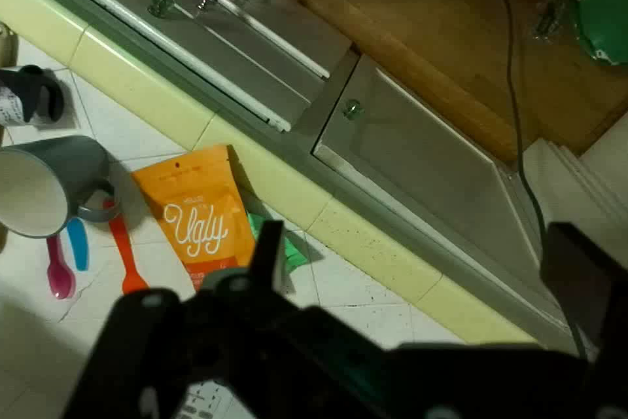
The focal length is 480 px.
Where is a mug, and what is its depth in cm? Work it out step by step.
Pixel: (40, 177)
Edges: (35, 141), (58, 232)
Size in the image = sqrt((58 - 35)^2 + (232 - 141)^2) = 94 px
Physical size ≈ 9.2 cm
Distance = focal length * physical size / size in the image = 480 * 9.2 / 94 = 47.0 cm
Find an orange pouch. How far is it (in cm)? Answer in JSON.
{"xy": [188, 187], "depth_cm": 53.2}
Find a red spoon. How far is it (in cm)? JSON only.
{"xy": [122, 239], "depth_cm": 59.7}
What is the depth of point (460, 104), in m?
1.42
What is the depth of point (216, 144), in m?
0.52
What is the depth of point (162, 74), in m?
0.51
